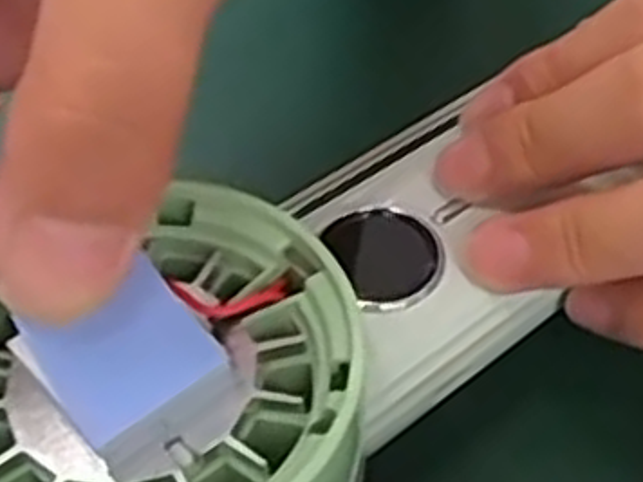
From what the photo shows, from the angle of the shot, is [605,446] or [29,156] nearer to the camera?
[29,156]

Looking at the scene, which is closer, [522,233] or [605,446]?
[522,233]

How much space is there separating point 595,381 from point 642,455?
0.017 m

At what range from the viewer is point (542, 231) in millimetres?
175

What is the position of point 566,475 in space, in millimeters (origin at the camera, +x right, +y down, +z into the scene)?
(48, 46, 211)

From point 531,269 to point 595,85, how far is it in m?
0.032

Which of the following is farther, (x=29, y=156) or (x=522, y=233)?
(x=522, y=233)

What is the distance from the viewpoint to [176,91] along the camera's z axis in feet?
0.453

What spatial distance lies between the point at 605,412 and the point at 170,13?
0.124 metres

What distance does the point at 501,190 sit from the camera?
186mm

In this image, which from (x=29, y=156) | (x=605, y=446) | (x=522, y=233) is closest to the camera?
(x=29, y=156)

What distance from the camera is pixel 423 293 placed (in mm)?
179

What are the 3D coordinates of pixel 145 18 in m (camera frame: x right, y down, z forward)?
(-0.021, -0.027, 0.135)

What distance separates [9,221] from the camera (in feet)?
0.457

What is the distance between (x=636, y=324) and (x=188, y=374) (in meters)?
0.077

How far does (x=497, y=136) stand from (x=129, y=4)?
2.92 inches

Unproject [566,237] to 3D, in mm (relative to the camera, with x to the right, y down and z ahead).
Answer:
(39, 0, 171)

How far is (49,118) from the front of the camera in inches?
5.24

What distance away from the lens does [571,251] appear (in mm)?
170

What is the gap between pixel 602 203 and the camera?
0.167 m

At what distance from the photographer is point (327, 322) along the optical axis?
0.534 feet

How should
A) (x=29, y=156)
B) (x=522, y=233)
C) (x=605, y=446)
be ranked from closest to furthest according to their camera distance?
(x=29, y=156) < (x=522, y=233) < (x=605, y=446)

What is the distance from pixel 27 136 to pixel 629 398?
13.1cm
